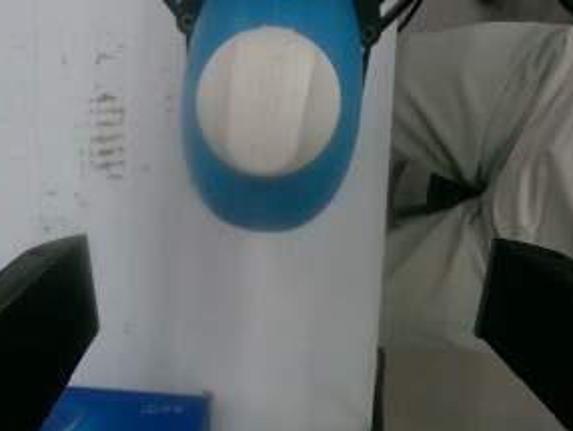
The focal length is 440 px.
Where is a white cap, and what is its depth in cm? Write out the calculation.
Position in the image: (267, 101)
Opposite edges: (217, 50), (319, 152)
Apparent size = sqrt((319 - 217)^2 + (152 - 50)^2) = 144 px
Physical size ≈ 3.1 cm
Distance from the camera = focal length * physical size / apparent size = 440 * 3.1 / 144 = 9.5 cm
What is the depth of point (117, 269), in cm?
38.4
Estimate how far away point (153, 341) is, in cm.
39.0
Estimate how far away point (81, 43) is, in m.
0.364
